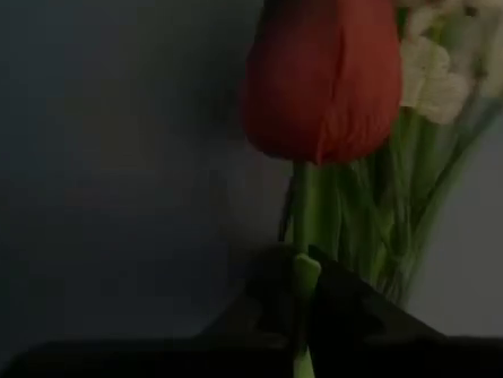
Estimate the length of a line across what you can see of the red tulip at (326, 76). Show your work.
True span ≈ 3.5 cm
Edge pixels: (246, 76), (400, 76)
Span in the image = 400 - 246 = 154 px
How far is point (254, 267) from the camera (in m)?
0.115
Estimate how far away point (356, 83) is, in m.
0.077
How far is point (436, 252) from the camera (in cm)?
17.9
